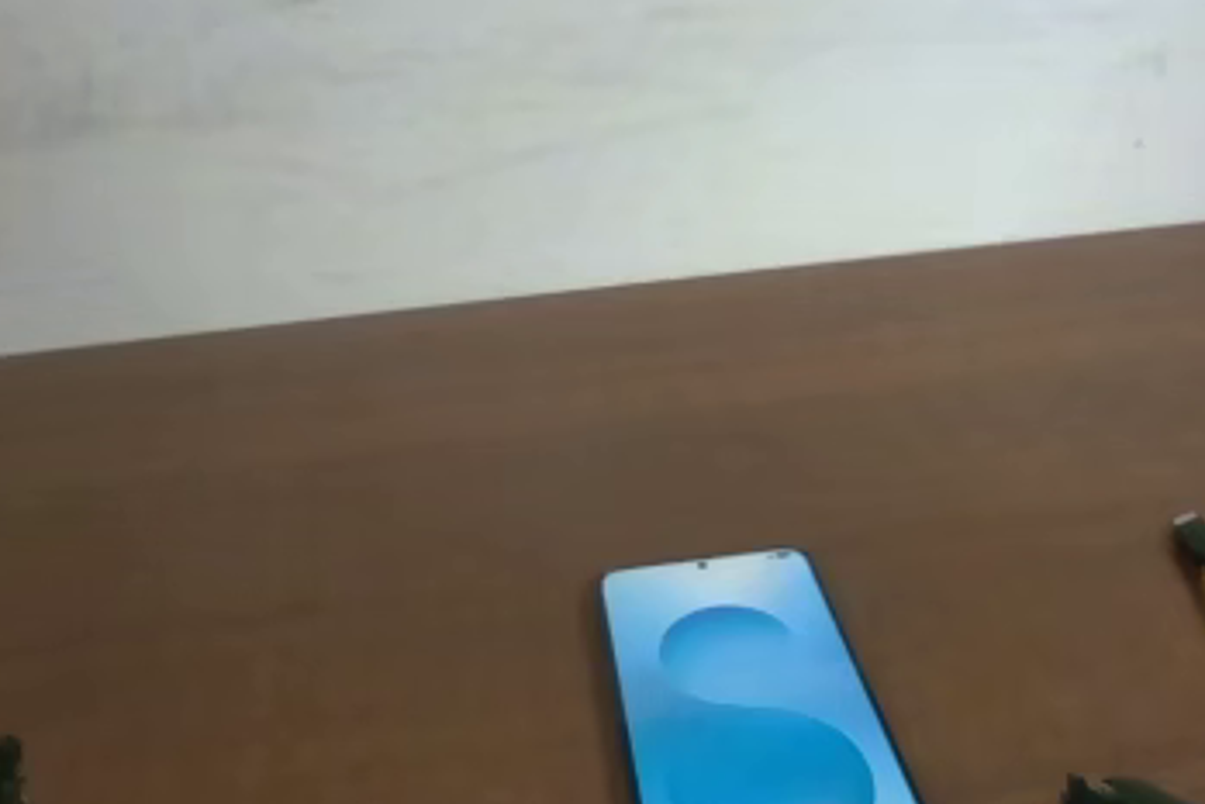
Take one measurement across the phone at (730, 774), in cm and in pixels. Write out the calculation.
Actual size ~ 7.4 cm
Edge pixels: (638, 790), (893, 747)
Size in pixels = sqrt((893 - 638)**2 + (790 - 747)**2) = 259 px
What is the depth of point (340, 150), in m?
0.562
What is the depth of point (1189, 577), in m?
0.373
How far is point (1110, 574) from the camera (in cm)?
37.8
